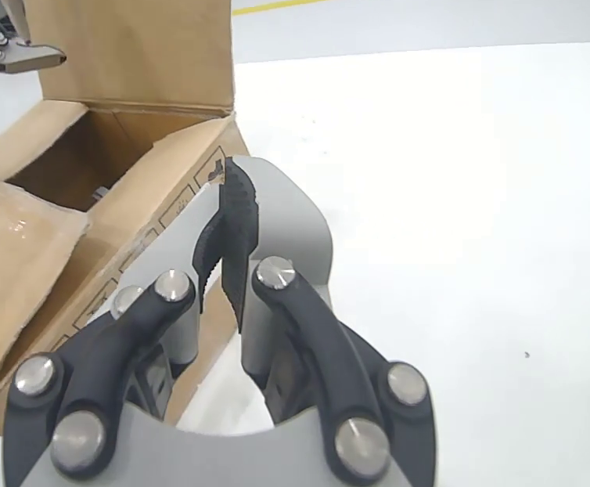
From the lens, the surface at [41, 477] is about 0.05 m away.
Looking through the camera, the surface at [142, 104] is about 0.30 m away.
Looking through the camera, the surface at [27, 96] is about 2.47 m away.
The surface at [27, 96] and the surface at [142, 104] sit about 3.06 m from each other.
